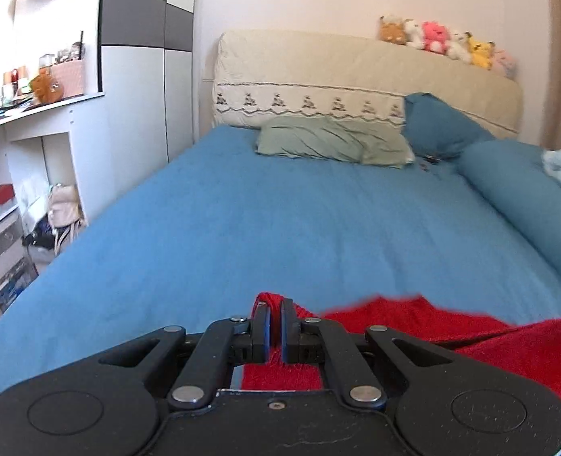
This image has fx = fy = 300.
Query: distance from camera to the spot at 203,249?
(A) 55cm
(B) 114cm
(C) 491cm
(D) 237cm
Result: A
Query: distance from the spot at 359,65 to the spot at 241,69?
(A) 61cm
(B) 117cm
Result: A
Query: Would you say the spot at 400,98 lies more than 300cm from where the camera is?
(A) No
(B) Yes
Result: A
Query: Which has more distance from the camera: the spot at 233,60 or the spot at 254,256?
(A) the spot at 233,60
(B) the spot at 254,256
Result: A
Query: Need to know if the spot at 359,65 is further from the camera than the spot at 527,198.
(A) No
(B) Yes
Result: B
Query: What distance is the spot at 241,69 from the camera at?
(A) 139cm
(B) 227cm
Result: A
